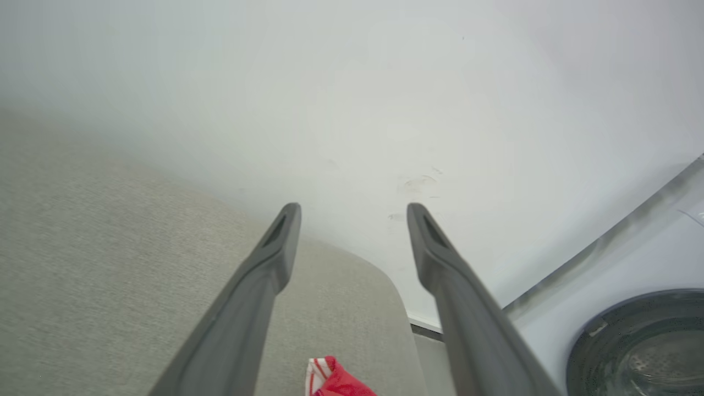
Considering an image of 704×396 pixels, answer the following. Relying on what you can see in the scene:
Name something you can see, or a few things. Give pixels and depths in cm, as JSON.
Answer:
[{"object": "washer", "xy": [632, 346], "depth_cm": 53.0}]

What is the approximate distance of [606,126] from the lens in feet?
1.782

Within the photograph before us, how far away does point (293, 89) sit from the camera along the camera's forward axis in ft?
1.612

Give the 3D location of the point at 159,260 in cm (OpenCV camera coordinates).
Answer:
(-20.2, 7.0, 28.0)

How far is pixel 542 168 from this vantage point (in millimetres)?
592

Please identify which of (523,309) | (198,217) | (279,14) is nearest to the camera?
(198,217)

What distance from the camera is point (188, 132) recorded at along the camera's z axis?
51.8cm

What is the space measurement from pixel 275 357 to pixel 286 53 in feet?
1.489

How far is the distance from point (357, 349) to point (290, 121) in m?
0.403

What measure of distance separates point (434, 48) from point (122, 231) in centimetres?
52.6

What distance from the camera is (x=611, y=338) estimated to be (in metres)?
0.549

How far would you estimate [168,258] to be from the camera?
28.7cm

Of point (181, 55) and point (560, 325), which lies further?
point (560, 325)

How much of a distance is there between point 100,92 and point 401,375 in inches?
26.96

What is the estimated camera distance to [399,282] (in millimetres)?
759

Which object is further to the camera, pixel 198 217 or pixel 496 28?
pixel 496 28

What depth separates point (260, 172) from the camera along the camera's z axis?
57.0 cm

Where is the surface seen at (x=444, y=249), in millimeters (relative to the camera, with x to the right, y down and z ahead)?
(29, 17, 84)
